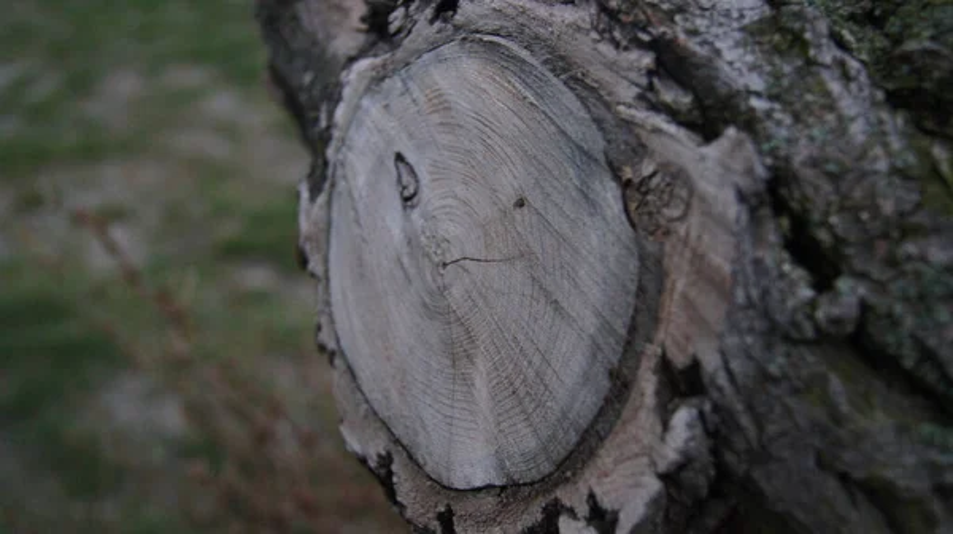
1. I need the length of the knot in wood. Reply in plain English.
The true length of the knot in wood, not its pixel size, is 175 mm.
2. Give your best guess for how wide the knot in wood is. Reply in plain English.
The knot in wood is approximately 121 mm in width.
3. How far does the knot in wood lie from the point of view of this shot? Reply in plain English.
The knot in wood has a depth from the camera of 569 mm.
